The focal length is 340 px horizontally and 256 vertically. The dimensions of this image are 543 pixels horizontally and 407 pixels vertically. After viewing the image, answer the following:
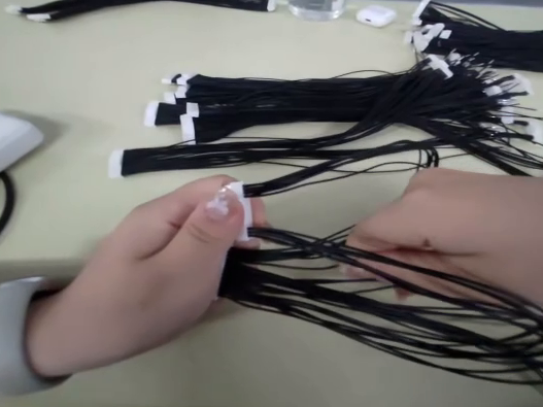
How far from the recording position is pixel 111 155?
25.5 cm

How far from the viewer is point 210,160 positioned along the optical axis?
0.26 metres

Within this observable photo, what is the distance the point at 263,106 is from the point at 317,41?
18.2 cm

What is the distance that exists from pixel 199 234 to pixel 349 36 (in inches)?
15.81

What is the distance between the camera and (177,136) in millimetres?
269

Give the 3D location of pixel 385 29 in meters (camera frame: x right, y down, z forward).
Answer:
(0.145, -0.294, 0.391)

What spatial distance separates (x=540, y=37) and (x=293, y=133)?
34.7 centimetres

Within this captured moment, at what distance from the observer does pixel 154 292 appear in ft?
0.44

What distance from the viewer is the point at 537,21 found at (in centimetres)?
42.3

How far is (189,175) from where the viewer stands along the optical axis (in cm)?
24.8

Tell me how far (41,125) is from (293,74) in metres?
0.24

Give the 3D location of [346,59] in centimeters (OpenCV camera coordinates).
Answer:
(8.5, -21.6, 35.4)

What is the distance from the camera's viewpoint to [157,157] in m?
0.26

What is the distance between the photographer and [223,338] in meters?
0.19

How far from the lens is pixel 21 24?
1.212ft

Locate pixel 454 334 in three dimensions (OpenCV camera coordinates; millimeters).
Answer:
(85, 81, 164)
